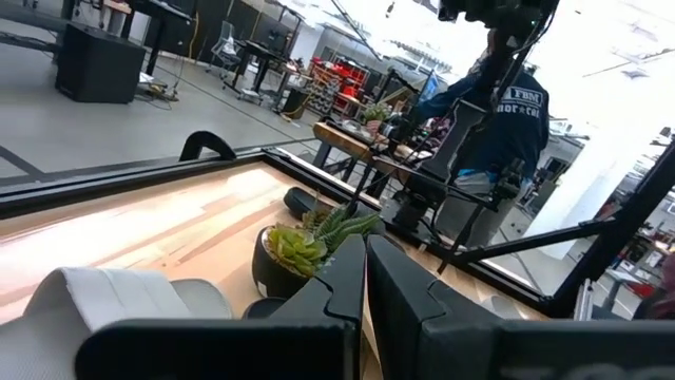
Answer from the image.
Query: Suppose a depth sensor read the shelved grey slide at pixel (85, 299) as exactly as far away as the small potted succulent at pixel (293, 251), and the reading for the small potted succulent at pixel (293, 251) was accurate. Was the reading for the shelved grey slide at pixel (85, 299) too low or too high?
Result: too high
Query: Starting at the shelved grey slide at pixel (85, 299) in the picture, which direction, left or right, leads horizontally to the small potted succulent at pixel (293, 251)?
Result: right
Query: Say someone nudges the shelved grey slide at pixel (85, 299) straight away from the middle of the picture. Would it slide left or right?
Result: left
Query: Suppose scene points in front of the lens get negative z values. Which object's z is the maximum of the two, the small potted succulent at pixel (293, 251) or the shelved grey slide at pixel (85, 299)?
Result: the shelved grey slide
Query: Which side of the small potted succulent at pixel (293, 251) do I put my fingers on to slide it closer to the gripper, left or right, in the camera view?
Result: left
